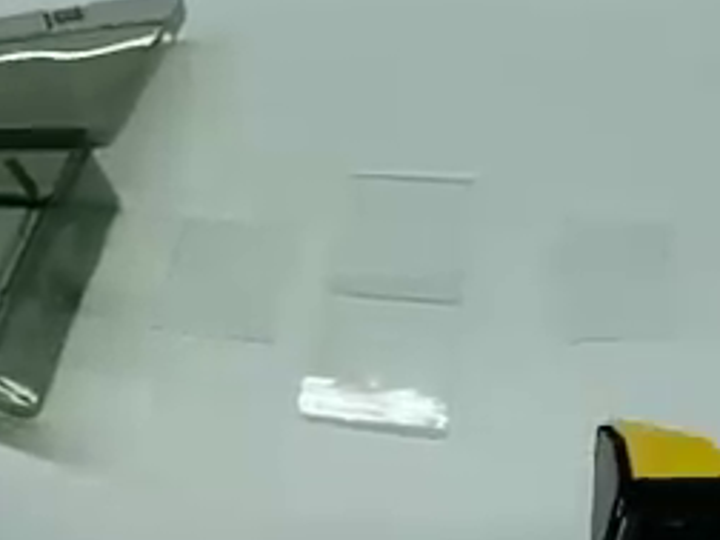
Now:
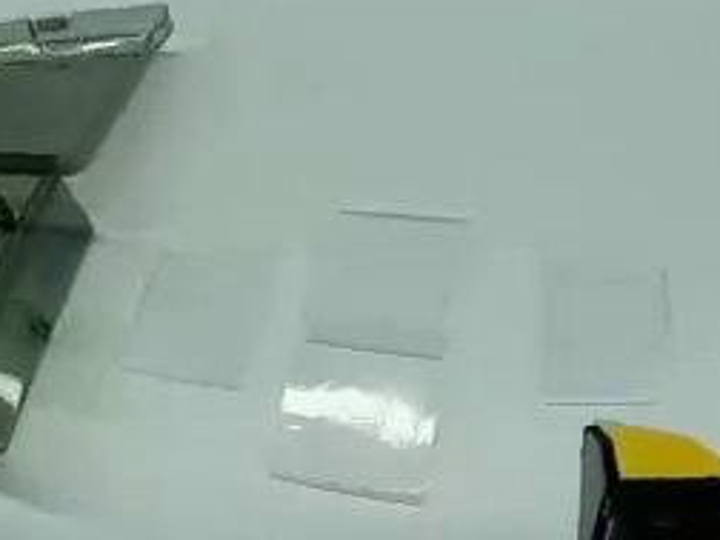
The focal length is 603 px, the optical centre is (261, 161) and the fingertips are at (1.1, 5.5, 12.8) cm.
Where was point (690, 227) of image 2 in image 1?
[681, 189]
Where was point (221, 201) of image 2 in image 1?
[241, 173]
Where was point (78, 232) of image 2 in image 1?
[104, 206]
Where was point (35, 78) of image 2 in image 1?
[55, 65]
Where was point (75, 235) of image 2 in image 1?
[101, 209]
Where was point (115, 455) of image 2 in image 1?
[145, 413]
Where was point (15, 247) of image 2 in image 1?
[42, 223]
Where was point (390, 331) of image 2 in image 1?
[408, 282]
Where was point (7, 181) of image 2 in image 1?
[34, 158]
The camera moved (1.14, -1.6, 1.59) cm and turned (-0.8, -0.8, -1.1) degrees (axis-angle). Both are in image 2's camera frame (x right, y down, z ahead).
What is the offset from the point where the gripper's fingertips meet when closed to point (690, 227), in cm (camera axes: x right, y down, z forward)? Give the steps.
In image 1: (681, 189)
Lens distortion: too large to triangulate
Estimated depth ≈ 19.2 cm
Right of the camera ≈ 16.8 cm
Down from the camera ≈ 2.6 cm
From the fingertips = (right, down, depth) − fingertips = (16.8, 2.6, 19.2) − (1.1, 5.5, 12.8) = (15.7, -2.9, 6.4) cm
Would closing now pinch that exact spot? no
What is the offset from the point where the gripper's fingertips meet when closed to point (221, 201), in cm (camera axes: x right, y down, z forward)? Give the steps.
In image 1: (241, 173)
Lens distortion: small
With the camera's turn undone = (241, 173) rotated by (0.8, 0.8, 1.1) degrees = (249, 164)
Parallax in y = 164 − 201 = -37 px
Pixels from centre = 164 − 161 = 3 px
Depth = (focal length × move down − pixels from centre × move ahead) / parallax = (603 × (-1.6) − 3 × 1.59) / (-37) = (-964.8 − 4.77) / (-37) = -969.57 / (-37) = 26.2 cm
Right of the camera = (x − centre x) × depth / focal length = (221 − 261) × 26.2 / 603 = -1.7 cm
Down from the camera = (y − centre y) × depth / focal length = (201 − 161) × 26.2 / 603 = 1.7 cm
From the fingertips = (right, down, depth) − fingertips = (-1.7, 1.7, 26.2) − (1.1, 5.5, 12.8) = (-2.8, -3.8, 13.4) cm
Would closing now pinch that exact spot? no
